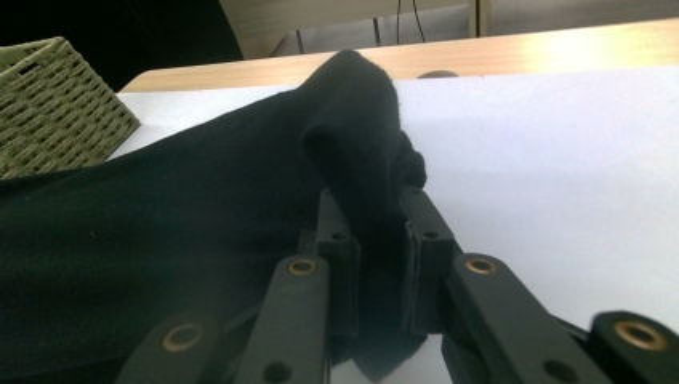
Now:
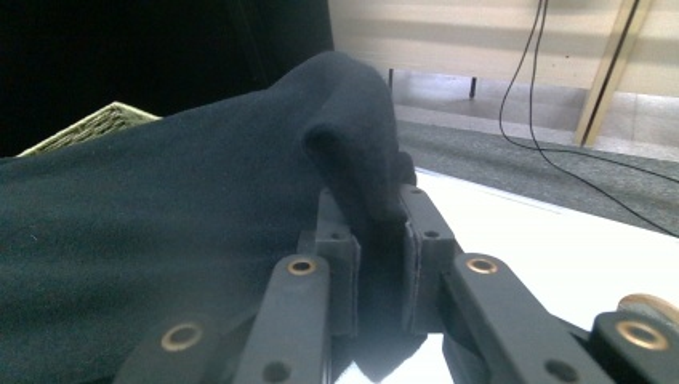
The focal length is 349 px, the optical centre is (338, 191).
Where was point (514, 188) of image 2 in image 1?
hidden
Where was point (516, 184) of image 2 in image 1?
hidden
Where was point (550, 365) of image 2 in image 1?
on the gripper
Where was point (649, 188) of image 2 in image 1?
hidden
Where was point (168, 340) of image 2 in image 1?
on the gripper
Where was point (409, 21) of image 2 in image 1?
out of view
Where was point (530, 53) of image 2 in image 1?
out of view
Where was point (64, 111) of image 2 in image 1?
out of view
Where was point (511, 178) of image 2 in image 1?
hidden
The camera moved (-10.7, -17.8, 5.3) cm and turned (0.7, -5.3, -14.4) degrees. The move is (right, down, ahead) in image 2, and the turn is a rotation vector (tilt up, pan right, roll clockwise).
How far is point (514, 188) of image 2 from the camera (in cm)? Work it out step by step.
Match in image 1: hidden, so can't triangulate
Depth ≈ 124.8 cm
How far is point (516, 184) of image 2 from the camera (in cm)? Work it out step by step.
Match in image 1: hidden, so can't triangulate
Depth ≈ 125.7 cm
